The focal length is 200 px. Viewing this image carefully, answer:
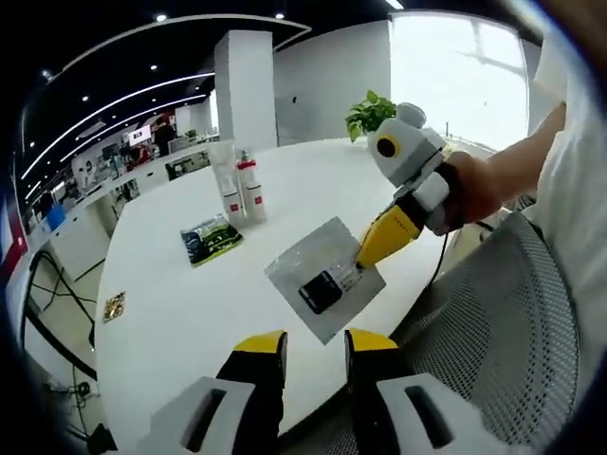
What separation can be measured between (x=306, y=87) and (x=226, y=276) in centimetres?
337.0

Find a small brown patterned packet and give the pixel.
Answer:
(114, 306)

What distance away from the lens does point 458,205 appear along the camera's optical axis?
167 millimetres

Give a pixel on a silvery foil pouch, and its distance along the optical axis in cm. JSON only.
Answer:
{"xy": [319, 265], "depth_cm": 12.5}

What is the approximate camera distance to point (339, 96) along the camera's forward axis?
2326 mm

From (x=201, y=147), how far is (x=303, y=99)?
1785 mm

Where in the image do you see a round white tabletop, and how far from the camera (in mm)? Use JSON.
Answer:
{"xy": [190, 303], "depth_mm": 239}

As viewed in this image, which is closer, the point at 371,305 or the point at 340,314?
the point at 340,314

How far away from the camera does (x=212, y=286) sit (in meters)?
0.268

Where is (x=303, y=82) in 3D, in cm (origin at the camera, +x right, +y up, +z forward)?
(-15.6, 255.3, 254.7)

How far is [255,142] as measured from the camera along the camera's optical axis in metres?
2.558

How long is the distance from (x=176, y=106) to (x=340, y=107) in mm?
4386

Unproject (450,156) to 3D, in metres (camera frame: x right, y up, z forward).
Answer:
(0.140, 0.083, 0.155)

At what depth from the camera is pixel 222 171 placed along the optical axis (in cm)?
35.1

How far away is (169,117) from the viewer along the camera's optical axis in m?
3.476

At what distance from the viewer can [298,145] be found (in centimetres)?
127.3

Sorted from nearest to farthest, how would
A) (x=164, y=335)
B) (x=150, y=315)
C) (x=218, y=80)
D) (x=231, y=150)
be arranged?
(x=164, y=335), (x=150, y=315), (x=231, y=150), (x=218, y=80)

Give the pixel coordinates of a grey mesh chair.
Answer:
(502, 322)

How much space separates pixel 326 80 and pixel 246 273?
3.158m

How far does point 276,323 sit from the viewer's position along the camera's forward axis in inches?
8.72

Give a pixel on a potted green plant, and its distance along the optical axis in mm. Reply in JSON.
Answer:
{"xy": [369, 114], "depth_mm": 895}

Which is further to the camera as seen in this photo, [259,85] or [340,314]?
[259,85]
